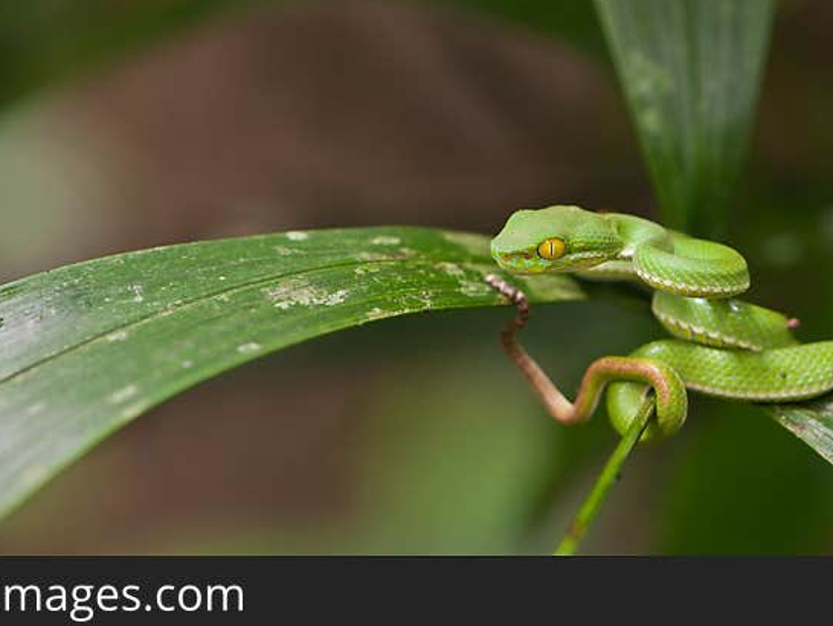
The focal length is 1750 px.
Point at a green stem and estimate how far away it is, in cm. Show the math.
Location: (607, 477)
Opposite edges: (563, 553), (656, 394)
Apparent size = sqrt((656 - 563)^2 + (553 - 394)^2) = 184 px
Physical size: about 3.3 cm
Distance from the camera = focal length * physical size / apparent size = 1750 * 3.3 / 184 = 31.4 cm
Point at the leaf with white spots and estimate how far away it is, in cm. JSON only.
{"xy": [107, 362], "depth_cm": 30.0}
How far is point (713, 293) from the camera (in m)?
0.357
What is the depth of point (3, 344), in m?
0.306
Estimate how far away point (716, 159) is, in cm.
37.4
